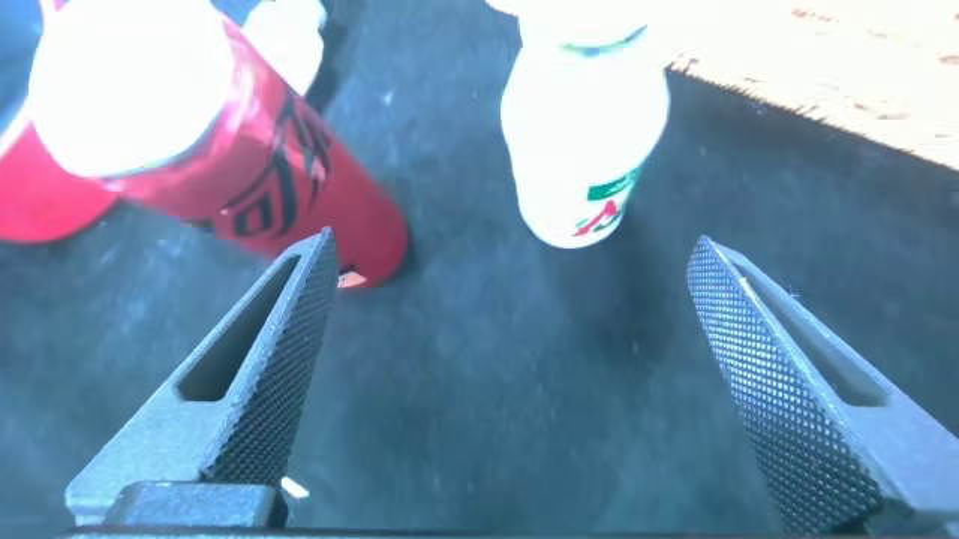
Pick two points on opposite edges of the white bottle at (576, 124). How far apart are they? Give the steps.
Actual size: about 5.1 cm
Endpoints: (503, 126), (666, 122)
Size in pixels = sqrt((666 - 503)^2 + (126 - 122)^2) = 163 px
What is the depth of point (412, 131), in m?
0.267
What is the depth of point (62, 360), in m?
0.272
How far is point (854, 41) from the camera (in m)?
0.185
